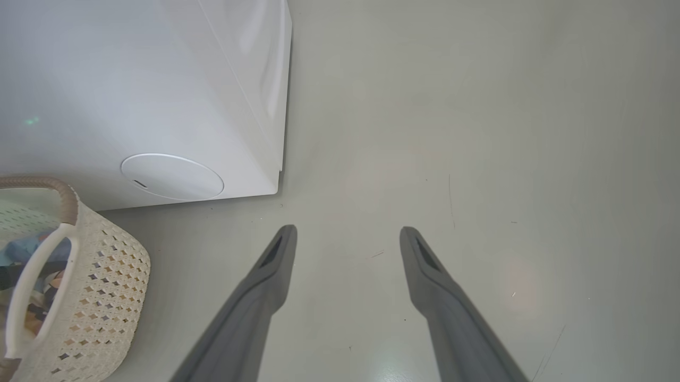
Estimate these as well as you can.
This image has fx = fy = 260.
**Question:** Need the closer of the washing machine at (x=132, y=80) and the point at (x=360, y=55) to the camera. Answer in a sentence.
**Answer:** Between the washing machine at (x=132, y=80) and the point at (x=360, y=55), the one closer to the camera is the washing machine at (x=132, y=80).

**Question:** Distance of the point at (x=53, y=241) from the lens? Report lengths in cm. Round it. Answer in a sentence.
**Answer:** The picture puts the point at (x=53, y=241) at a depth of 20 centimeters.

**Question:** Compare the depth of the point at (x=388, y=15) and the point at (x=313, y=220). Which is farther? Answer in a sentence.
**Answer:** Of the two, the point at (x=388, y=15) and the point at (x=313, y=220), the farther is the point at (x=388, y=15).

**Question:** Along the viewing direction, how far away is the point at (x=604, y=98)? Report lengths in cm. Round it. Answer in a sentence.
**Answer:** The distance from the camera to the point at (x=604, y=98) is 39 centimeters.

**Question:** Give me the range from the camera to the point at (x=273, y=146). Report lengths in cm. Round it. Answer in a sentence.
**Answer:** Seen from the camera, the point at (x=273, y=146) lies at a depth of 34 centimeters.

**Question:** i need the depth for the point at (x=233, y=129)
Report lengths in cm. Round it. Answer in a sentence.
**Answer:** From the lens, the point at (x=233, y=129) is about 23 centimeters away.

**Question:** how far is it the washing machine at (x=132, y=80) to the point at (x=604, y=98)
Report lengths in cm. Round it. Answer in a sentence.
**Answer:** Measured in 3D, the distance from the washing machine at (x=132, y=80) to the point at (x=604, y=98) is 60 centimeters.

